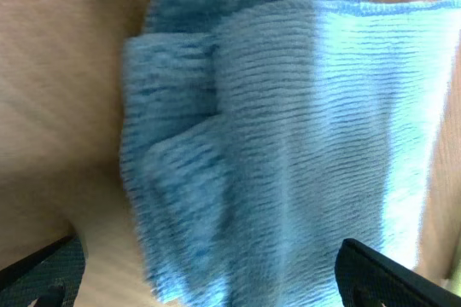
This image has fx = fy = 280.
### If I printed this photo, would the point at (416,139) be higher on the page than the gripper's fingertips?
yes

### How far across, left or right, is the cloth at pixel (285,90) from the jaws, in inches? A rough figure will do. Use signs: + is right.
1

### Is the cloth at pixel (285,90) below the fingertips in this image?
no

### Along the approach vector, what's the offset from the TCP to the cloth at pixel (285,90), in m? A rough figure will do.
0.01

